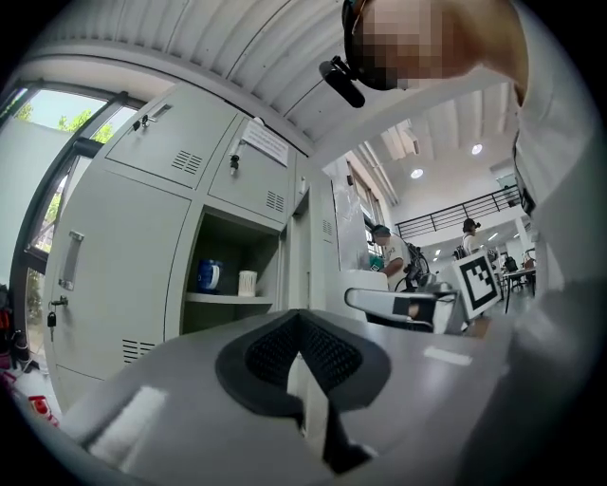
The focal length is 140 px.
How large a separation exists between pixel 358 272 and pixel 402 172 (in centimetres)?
620.5

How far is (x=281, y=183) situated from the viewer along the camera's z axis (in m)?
0.51

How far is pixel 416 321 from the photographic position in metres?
0.12

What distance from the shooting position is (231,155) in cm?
38.2

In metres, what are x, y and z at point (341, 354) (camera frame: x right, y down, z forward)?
(0.021, 0.061, 0.064)

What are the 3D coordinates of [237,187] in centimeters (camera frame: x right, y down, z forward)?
(-19.0, -15.7, 37.8)

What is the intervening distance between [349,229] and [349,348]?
86.2 cm

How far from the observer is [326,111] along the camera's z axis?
1264 millimetres

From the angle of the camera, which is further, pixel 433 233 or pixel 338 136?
pixel 433 233

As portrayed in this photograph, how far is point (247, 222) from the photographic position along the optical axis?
0.39 meters

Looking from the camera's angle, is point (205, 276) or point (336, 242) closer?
point (205, 276)

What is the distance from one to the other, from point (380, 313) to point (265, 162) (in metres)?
0.55

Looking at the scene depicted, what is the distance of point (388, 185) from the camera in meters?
5.21

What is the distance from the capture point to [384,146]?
3.80 meters

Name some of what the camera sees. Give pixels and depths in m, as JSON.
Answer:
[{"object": "white cup", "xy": [248, 282], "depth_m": 0.399}, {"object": "blue mug", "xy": [210, 276], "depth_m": 0.328}]

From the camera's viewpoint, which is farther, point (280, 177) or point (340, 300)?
point (340, 300)

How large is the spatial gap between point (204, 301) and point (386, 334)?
0.36 m

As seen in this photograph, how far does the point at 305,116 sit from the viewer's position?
1326 millimetres
